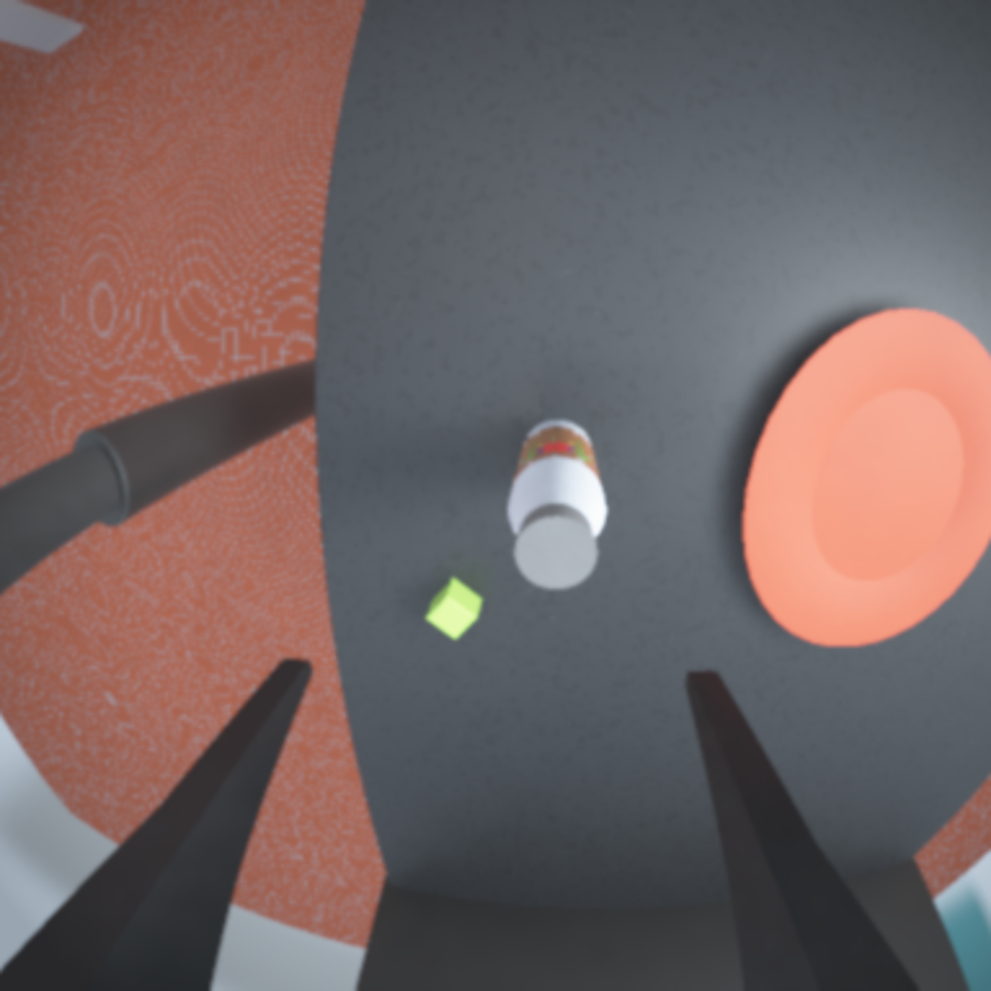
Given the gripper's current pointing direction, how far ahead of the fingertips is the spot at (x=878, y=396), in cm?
approximately 19.9 centimetres

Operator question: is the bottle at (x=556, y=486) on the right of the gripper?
yes

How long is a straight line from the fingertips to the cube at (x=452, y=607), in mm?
approximately 222 millimetres

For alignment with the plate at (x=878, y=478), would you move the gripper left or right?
right

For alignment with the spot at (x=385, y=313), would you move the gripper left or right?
left

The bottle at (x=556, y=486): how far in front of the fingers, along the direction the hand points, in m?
approximately 0.106 metres

